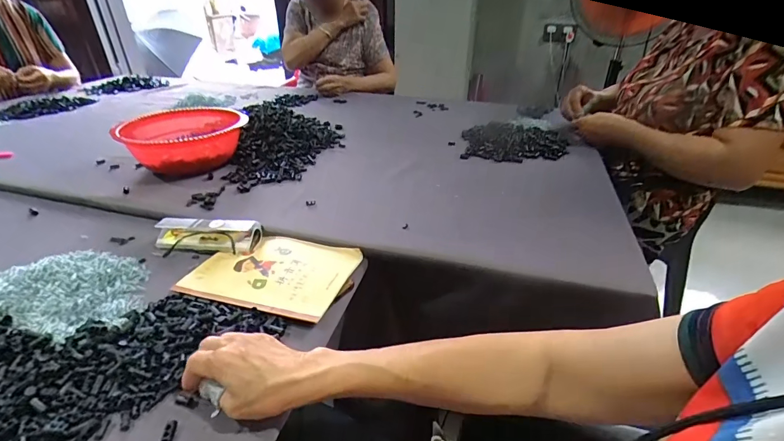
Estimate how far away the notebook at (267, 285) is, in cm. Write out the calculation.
Edge pixels: (172, 290), (363, 257)
Physical span ≈ 26.3 cm
Span in pixels = √((363 − 172)² + (290 − 257)²) = 194 px
Focal length ≈ 390 px
Distance from the camera = focal length × physical span / span in pixels = 390 × 26.3 / 194 = 52.9 cm
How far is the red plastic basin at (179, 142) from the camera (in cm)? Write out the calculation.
Edge pixels: (109, 131), (245, 124)
Physical span ≈ 28.3 cm
Span in pixels = √((245 − 109)² + (131 − 124)²) = 136 px
Distance from the camera = focal length × physical span / span in pixels = 390 × 28.3 / 136 = 81.2 cm
